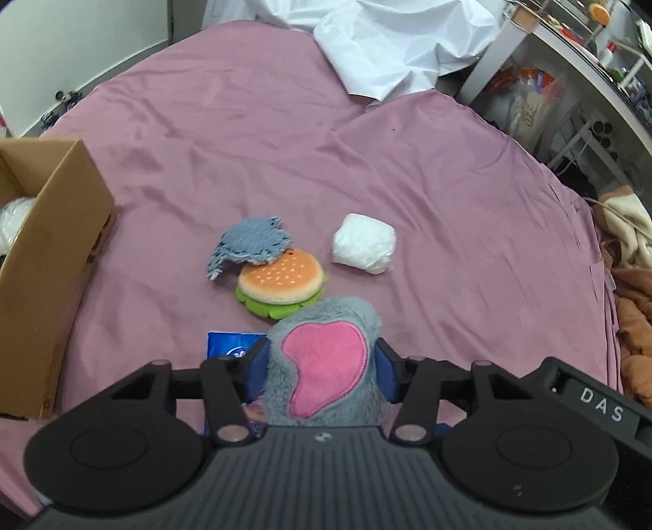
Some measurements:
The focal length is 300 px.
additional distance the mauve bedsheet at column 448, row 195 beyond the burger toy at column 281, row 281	11.2 centimeters
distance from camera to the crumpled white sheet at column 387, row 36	45.8 centimeters
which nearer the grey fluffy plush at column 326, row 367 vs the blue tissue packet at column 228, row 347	the grey fluffy plush
